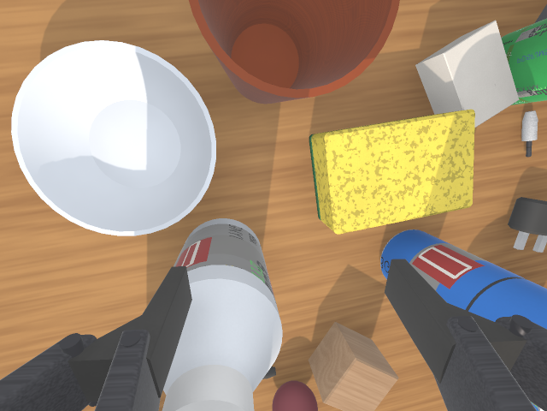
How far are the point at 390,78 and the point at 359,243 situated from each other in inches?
5.21

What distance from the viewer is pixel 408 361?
0.269m

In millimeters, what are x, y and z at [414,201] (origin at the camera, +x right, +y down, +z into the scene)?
(98, -3, 186)

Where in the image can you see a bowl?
[114,138]

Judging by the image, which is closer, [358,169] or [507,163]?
[358,169]

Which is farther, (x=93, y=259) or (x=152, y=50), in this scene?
(x=93, y=259)

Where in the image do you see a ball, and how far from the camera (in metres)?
(294, 397), 0.224 metres

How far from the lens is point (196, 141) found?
0.592ft

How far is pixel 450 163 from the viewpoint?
183 mm

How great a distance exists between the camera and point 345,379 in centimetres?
20.5

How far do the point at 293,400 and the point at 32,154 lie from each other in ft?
0.840

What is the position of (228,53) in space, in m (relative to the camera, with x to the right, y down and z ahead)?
(-0.028, -0.096, 0.169)

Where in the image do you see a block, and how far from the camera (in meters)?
[470, 75], 0.182 meters

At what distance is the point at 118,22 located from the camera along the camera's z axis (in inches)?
6.72

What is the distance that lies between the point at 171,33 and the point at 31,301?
0.219 metres

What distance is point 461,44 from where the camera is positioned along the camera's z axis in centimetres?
17.7

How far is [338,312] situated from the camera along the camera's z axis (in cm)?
24.4

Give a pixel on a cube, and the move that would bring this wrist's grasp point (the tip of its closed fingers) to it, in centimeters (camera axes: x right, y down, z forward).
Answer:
[350,371], offset (5.2, 9.6, 9.8)

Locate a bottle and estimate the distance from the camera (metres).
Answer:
[224, 321], 0.104 metres

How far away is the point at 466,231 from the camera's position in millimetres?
244

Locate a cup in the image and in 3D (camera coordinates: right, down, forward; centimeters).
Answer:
[294,43], at (1.4, -11.1, 18.4)

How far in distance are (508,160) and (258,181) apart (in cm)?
21.8

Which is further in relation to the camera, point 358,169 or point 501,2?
point 501,2
